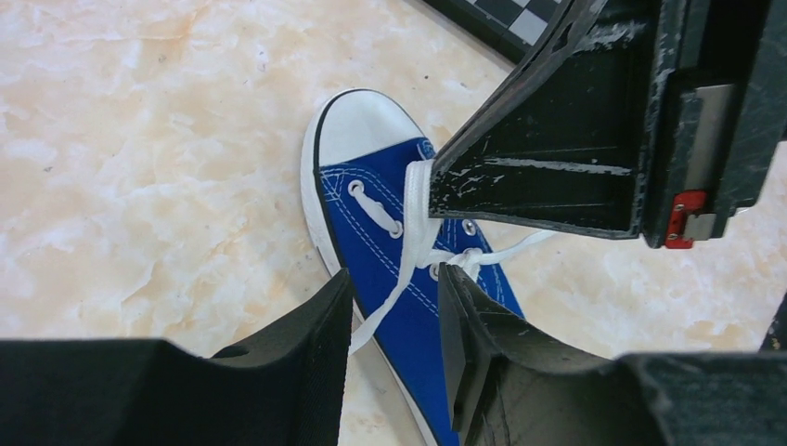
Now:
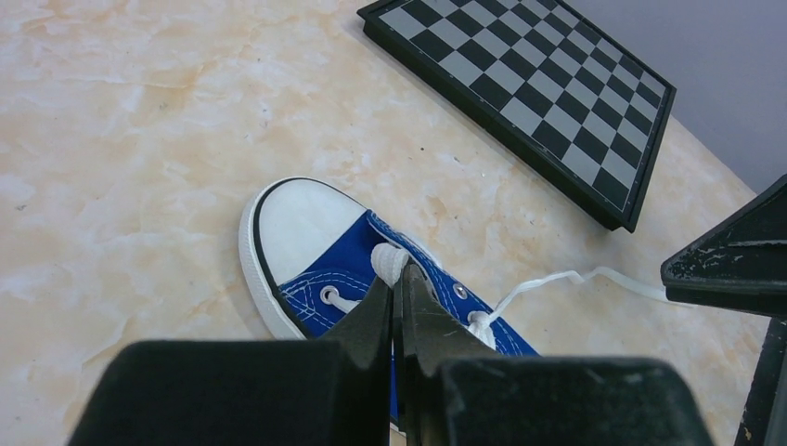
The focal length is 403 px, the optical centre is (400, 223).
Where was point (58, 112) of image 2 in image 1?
[65, 76]
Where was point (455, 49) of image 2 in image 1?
out of view
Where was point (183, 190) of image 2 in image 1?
[190, 140]
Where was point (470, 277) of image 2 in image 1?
hidden
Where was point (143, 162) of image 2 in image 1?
[150, 116]
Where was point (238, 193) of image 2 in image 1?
[243, 139]
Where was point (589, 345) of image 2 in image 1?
[605, 264]
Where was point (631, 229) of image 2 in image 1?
hidden
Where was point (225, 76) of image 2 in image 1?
[219, 21]
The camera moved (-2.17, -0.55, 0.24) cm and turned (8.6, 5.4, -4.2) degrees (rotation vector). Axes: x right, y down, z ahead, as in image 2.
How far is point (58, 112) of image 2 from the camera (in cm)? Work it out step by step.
In image 1: (65, 76)
Lens distortion: small
With the camera's turn undone = (65, 76) rotated by (-8.6, -5.4, 4.2) degrees = (25, 106)
Disparity in x = 25 - 58 = -33 px
Pixels from centre = 25 - 400 = -375 px
Depth = (focal length * move right - pixels from centre * move ahead) / disparity = (403 * (-2.17) - (-375) * 0.24) / (-33) = (-874.51 - (-90)) / (-33) = -784.51 / (-33) = 23.8 cm
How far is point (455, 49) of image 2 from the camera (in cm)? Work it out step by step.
In image 1: out of view, so can't triangulate
Estimated depth: about 39.2 cm
